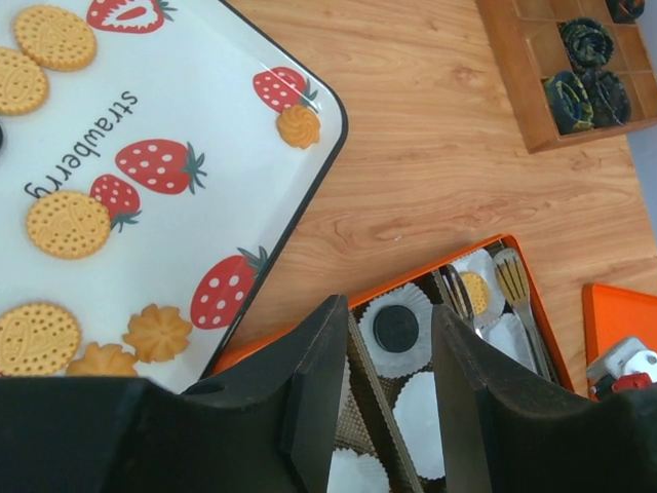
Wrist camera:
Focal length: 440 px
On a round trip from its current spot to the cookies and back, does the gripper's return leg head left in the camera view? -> No
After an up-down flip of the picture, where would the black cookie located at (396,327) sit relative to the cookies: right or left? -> Right
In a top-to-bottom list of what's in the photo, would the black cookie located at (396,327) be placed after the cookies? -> Yes
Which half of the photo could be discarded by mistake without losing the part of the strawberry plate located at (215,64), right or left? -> Right
